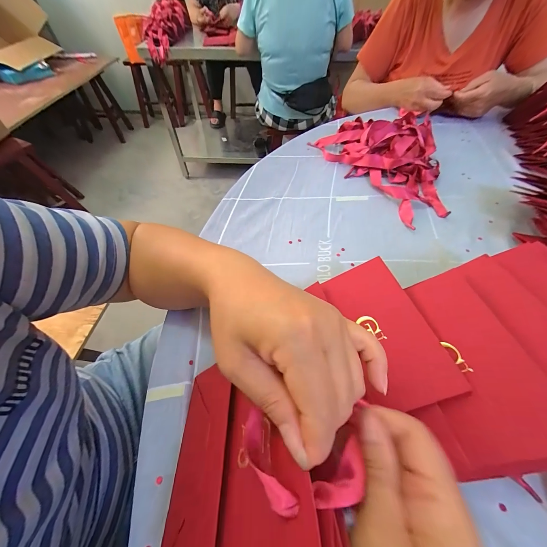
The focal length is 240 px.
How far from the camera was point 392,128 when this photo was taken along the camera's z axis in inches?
18.59

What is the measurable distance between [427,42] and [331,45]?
56.6cm

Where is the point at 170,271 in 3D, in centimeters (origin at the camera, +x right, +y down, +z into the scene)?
(-10.1, -0.2, 23.1)

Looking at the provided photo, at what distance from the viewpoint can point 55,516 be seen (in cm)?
18.8

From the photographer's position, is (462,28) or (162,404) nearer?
(162,404)

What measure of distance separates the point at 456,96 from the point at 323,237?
0.598 metres

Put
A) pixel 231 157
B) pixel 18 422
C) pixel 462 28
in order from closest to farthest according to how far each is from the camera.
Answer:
pixel 18 422
pixel 462 28
pixel 231 157

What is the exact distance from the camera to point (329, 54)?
3.492 ft

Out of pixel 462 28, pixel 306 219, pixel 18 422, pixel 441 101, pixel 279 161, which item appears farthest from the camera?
pixel 462 28

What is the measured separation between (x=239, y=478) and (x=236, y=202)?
1.248 ft

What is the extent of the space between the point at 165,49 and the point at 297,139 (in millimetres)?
1392

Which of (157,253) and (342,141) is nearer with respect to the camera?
(157,253)

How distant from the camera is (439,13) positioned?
631 millimetres

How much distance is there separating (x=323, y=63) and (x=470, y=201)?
3.363 feet

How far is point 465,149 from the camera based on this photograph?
52.8 cm

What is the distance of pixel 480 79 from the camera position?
1.839 feet

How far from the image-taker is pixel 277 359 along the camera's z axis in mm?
117

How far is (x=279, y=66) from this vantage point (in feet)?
3.670

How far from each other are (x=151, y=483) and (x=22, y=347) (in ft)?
0.516

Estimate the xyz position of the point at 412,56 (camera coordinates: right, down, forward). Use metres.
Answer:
(0.410, -0.641, 0.695)

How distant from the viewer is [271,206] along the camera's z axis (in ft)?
1.356

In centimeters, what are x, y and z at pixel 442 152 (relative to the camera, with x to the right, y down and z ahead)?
(36.3, -26.0, 50.6)

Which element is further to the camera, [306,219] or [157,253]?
[306,219]
